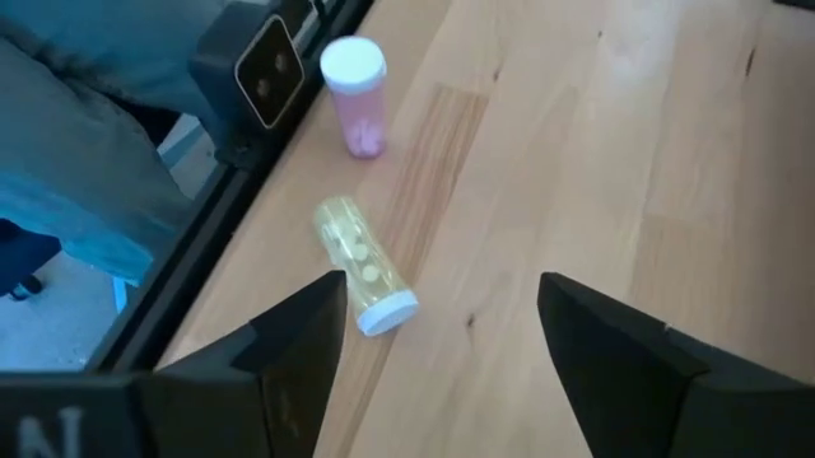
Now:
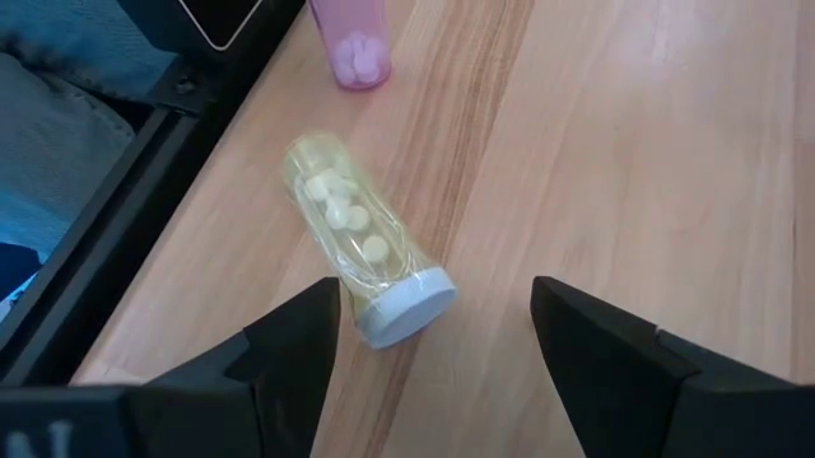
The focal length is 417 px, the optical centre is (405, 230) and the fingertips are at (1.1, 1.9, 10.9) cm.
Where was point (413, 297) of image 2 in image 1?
[392, 307]
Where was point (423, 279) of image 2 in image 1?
[398, 296]
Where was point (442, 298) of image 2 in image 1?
[410, 309]
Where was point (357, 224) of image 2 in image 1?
[359, 256]
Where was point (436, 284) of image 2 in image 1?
[406, 300]
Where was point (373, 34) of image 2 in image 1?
[375, 123]
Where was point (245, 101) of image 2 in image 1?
[281, 159]
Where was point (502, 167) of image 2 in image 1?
[456, 221]
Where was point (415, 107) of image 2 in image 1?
[402, 173]
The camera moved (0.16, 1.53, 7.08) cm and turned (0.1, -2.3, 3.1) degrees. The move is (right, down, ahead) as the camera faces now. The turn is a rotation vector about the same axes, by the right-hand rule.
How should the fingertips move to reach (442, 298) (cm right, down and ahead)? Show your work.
Match in image 1: (410, 309)
Lens distortion: small, but there's too little parallax to triangulate reliably
Depth by eye ~ 10.9 cm
Right of the camera = (x - centre x) * depth / focal length = (442 - 405) * 10.9 / 417 = 1.0 cm
Down from the camera = (y - centre y) * depth / focal length = (298 - 230) * 10.9 / 417 = 1.8 cm
From the fingertips = (right, down, depth) - fingertips = (1.0, 1.8, 10.9) - (1.1, 1.9, 10.9) = (-0.1, -0.1, 0.0) cm
If I closed now, would that point be between the fingertips? yes
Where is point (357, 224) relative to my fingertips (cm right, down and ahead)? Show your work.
Match in image 1: (359, 256)
Lens distortion: small
Corrected for the turn = (359, 256) rotated by (-0.1, 2.3, -3.1) degrees = (377, 259)
Disparity in y = 259 - 224 = 35 px
Pixels from centre = 259 - 230 = 29 px
Depth = (focal length * move down - pixels from centre * move ahead) / disparity = (417 * 1.53 - 29 * 7.08) / 35 = (638.01 - 205.32) / 35 = 432.69 / 35 = 12.4 cm
Right of the camera = (x - centre x) * depth / focal length = (357 - 405) * 12.4 / 417 = -1.4 cm
Down from the camera = (y - centre y) * depth / focal length = (224 - 230) * 12.4 / 417 = -0.2 cm
From the fingertips = (right, down, depth) - fingertips = (-1.4, -0.2, 12.4) - (1.1, 1.9, 10.9) = (-2.5, -2.1, 1.5) cm
If I closed now, would that point be between the fingertips? no
